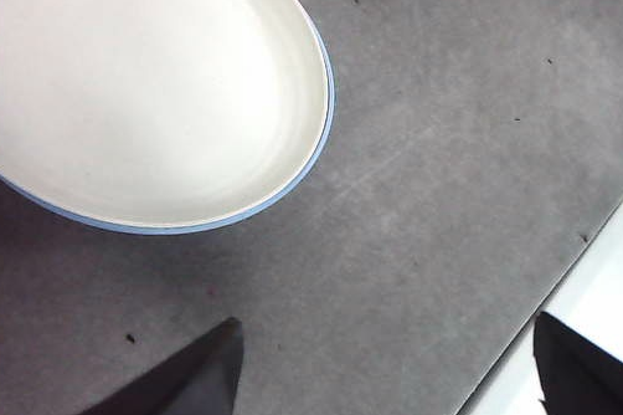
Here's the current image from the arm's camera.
### Need to align with the white plate seen at x=161, y=86: what's my horizontal and vertical correction?
A) left: 12.6 centimeters; up: 1.9 centimeters
B) right: 12.6 centimeters; up: 1.9 centimeters
A) left: 12.6 centimeters; up: 1.9 centimeters

### fingertips to the white plate seen at x=161, y=86, forward component along the tool axis only?
A) 30.2 centimeters
B) 20.7 centimeters
C) 44.1 centimeters
D) 14.2 centimeters
B) 20.7 centimeters

